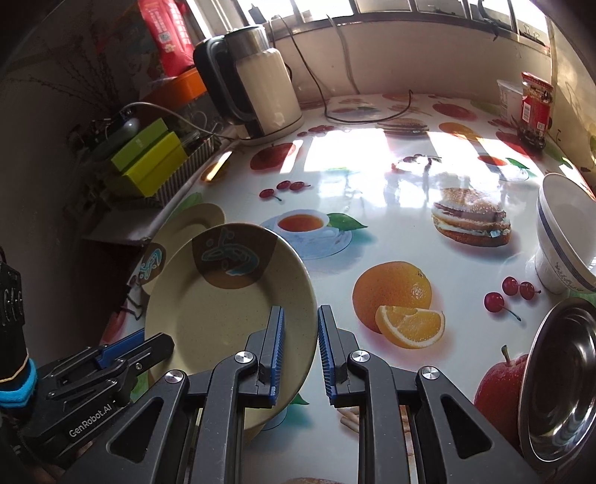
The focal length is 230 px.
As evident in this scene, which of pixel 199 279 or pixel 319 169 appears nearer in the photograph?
pixel 199 279

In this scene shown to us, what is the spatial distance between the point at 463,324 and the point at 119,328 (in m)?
0.403

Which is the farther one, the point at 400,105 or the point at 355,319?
the point at 400,105

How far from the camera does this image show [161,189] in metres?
0.379

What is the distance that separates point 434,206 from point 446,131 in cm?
19.2

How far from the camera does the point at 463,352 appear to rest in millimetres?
123

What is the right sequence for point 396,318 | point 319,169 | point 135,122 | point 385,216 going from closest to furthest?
1. point 396,318
2. point 385,216
3. point 319,169
4. point 135,122

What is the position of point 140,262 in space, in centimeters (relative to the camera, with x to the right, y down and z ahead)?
(-25.8, 1.6, 31.3)

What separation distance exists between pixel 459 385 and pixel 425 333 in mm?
51

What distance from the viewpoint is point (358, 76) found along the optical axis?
1.407ft

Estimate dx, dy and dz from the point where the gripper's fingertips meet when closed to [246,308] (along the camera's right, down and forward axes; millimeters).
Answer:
(-35, 0, 17)

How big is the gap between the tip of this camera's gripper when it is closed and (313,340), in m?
0.022

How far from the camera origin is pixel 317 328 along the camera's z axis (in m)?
0.112

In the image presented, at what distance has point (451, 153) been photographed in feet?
0.791

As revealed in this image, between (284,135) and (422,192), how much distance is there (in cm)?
28.8

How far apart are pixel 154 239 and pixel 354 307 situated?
296 millimetres

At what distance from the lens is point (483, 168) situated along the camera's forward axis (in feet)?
0.687

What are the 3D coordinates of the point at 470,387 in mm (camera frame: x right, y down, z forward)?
(121, 94, 105)

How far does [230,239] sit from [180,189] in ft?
1.131

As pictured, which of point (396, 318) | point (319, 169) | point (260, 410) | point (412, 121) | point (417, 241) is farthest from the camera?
point (412, 121)

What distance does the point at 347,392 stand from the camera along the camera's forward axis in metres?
0.066

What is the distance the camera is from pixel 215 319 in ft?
0.495

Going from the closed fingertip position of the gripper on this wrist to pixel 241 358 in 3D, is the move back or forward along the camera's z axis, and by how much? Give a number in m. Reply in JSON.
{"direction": "back", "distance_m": 0.049}

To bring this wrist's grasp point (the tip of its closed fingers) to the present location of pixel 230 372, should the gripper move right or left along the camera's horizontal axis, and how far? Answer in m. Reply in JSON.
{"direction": "left", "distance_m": 0.025}

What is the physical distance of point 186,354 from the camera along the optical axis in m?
0.143

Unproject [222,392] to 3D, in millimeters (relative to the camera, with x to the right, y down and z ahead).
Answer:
(-24, 44, 61)
